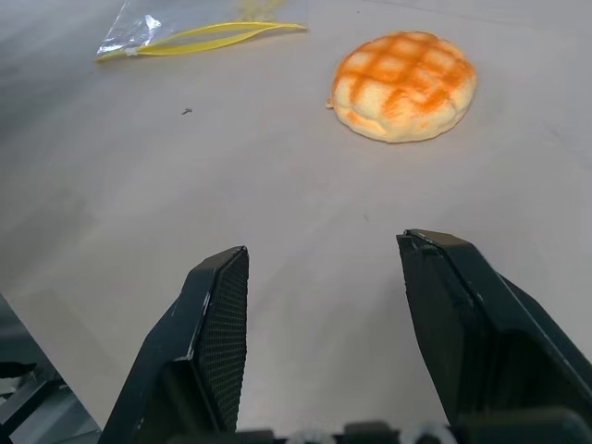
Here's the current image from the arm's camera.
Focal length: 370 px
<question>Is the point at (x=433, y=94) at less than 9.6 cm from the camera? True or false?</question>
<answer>false</answer>
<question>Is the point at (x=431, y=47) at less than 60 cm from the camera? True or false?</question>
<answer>true</answer>
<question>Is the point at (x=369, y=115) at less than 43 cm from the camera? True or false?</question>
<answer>true</answer>
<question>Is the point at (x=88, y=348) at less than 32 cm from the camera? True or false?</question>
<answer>true</answer>
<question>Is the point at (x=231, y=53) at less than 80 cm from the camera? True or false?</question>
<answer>true</answer>
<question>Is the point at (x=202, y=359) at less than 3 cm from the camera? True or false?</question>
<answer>false</answer>
